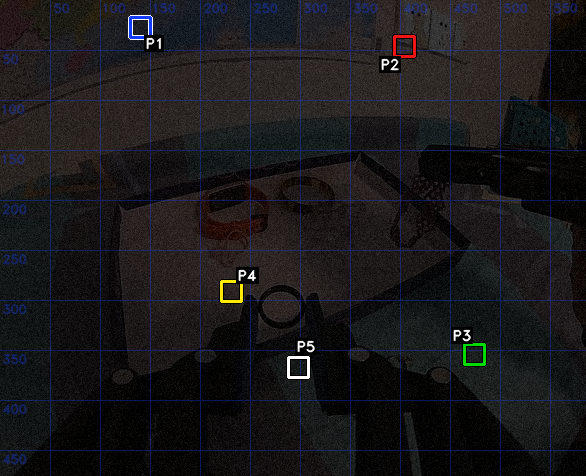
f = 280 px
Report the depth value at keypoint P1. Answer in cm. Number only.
20.5

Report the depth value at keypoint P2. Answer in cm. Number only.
36.1

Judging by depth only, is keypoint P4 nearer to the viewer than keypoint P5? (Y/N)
N.

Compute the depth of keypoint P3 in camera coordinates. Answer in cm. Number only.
17.4

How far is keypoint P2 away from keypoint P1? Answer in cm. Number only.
40.7

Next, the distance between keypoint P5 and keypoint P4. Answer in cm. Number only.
7.8

